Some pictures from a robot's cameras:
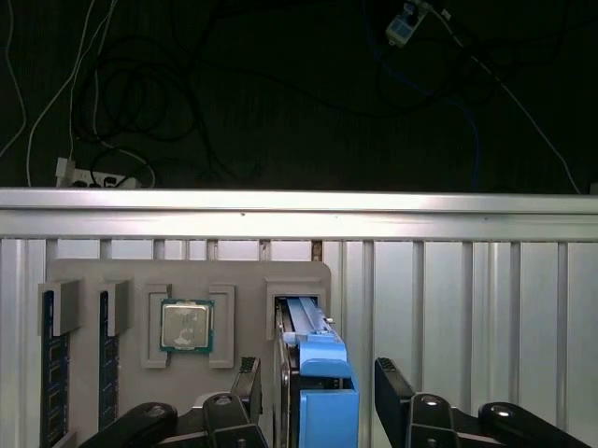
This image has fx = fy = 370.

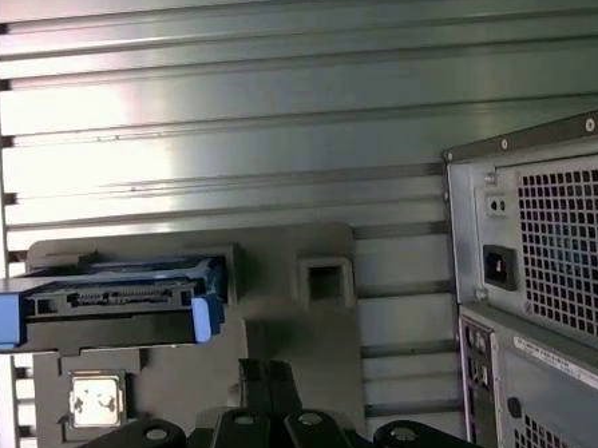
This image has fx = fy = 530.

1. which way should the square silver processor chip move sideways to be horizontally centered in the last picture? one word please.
right
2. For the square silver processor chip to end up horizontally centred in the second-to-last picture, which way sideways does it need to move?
right
